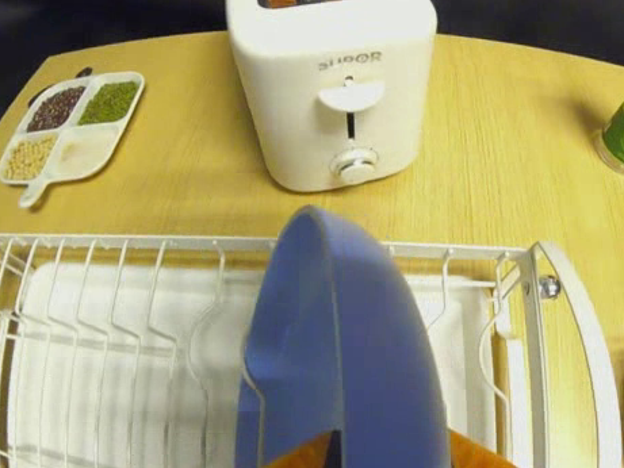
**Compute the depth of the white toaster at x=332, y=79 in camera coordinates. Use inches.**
9.1 inches

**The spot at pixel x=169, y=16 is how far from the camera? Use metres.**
0.514 metres

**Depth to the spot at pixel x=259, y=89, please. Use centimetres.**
24.5 centimetres

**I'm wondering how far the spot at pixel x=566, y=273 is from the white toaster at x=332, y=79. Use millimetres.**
170 millimetres

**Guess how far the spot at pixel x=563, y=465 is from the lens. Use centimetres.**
22.0 centimetres

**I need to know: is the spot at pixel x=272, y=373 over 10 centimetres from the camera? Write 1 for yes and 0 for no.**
1

